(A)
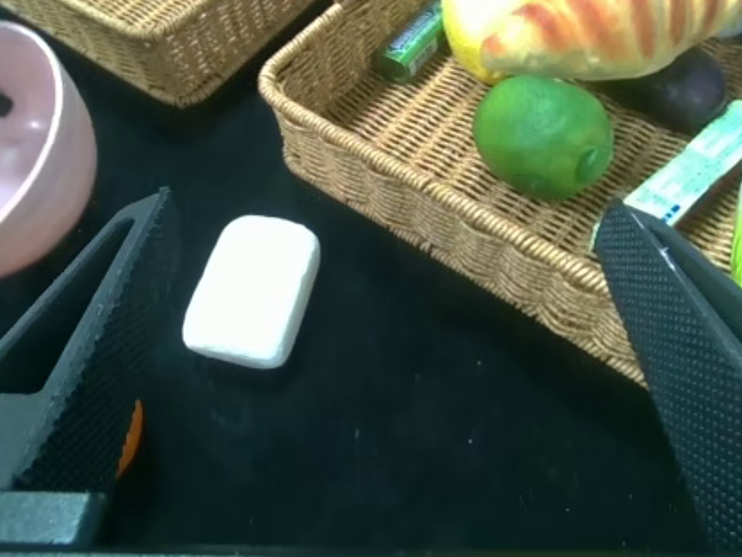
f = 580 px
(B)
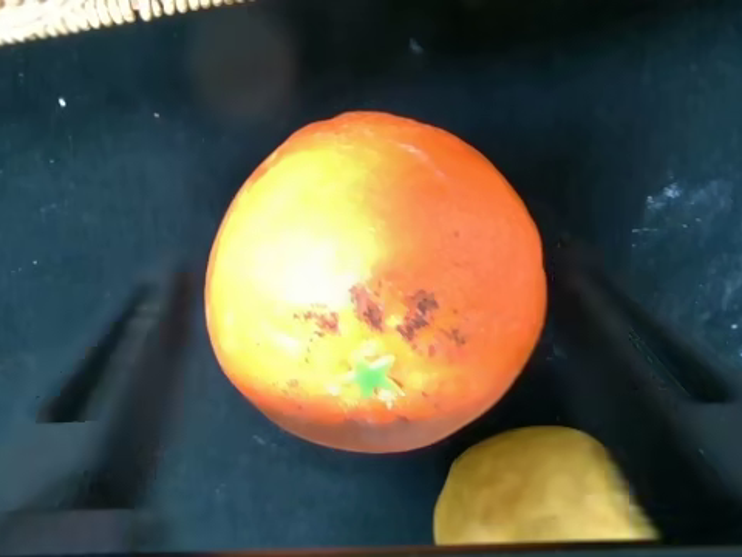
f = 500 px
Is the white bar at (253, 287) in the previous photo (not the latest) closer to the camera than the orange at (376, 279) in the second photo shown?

No

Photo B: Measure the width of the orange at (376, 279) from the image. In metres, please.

0.062 metres

